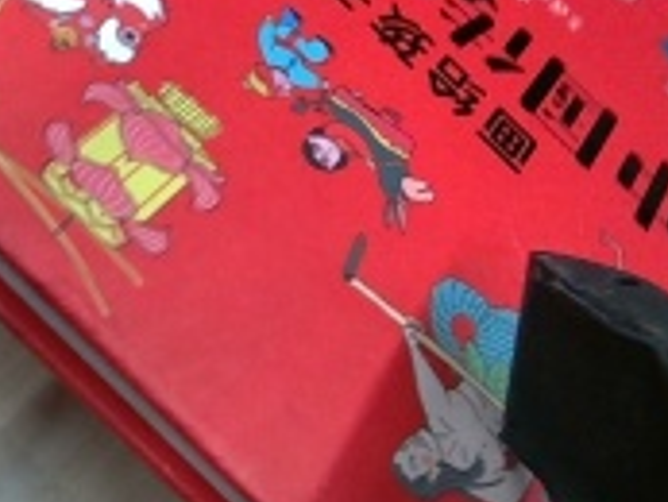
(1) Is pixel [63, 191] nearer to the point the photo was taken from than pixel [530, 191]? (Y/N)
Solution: Y
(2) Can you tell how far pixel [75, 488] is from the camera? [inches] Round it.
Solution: 5
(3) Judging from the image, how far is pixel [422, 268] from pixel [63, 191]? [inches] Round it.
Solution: 2
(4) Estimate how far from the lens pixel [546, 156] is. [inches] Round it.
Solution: 6
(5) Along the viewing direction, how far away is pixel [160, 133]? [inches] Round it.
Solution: 4
